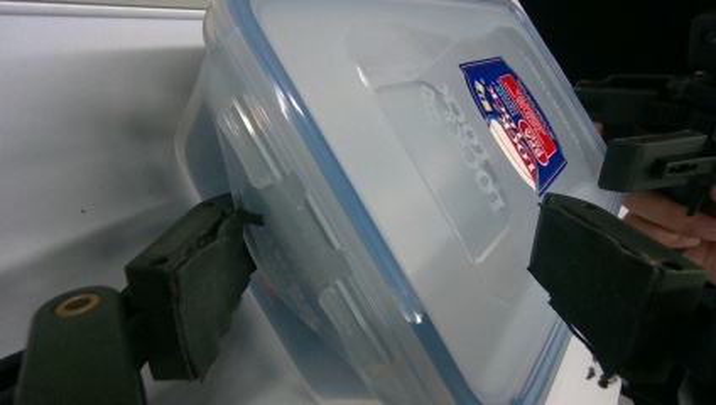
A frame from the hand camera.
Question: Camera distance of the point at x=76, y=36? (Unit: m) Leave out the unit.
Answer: 0.121

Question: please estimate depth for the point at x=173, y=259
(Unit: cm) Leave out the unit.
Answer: 6.4

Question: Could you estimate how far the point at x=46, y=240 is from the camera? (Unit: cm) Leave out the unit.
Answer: 9.6

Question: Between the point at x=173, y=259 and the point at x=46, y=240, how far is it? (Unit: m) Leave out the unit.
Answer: 0.060

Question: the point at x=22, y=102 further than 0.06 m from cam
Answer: yep

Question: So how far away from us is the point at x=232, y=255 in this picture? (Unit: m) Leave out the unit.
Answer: 0.081

